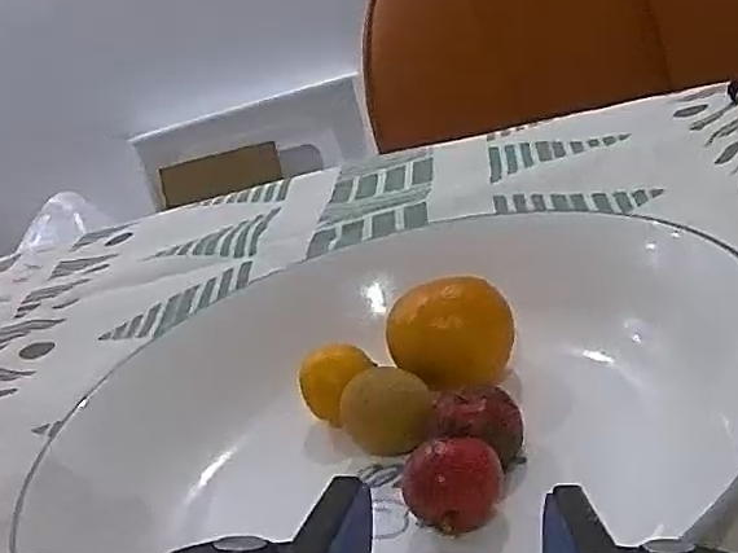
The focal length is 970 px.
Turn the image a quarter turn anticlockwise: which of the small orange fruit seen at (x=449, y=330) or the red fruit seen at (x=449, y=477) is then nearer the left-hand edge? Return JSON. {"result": "the small orange fruit"}
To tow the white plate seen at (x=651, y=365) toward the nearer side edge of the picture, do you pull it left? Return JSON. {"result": "no"}
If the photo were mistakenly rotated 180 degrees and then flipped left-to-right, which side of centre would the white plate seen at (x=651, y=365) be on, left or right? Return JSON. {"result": "right"}
